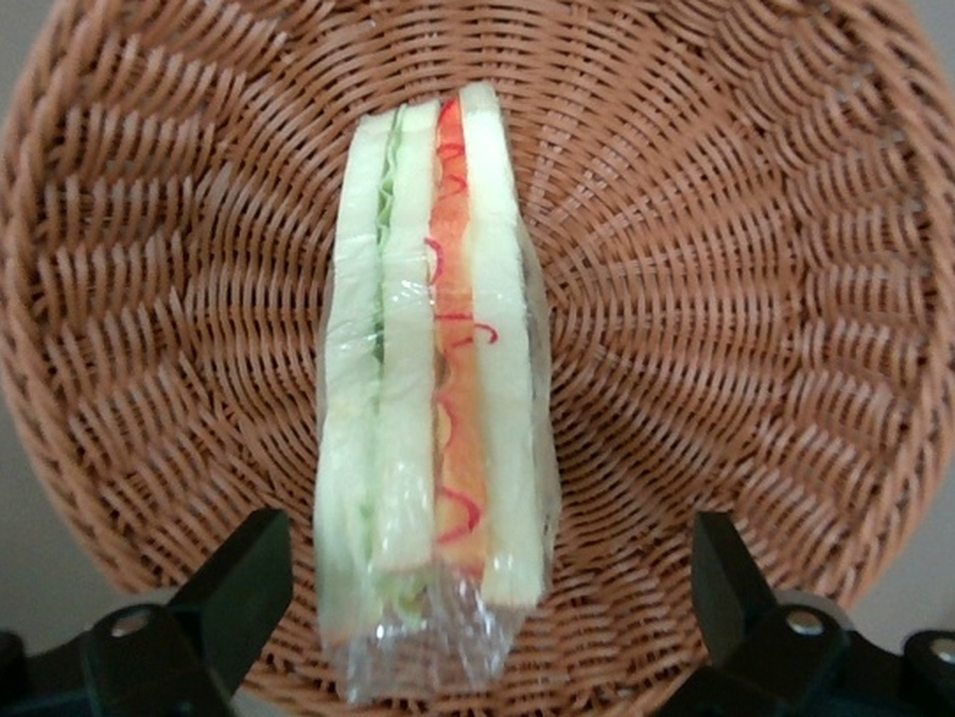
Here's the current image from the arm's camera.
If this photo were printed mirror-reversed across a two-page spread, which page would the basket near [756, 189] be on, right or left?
Left.

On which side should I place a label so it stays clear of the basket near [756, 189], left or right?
Left.

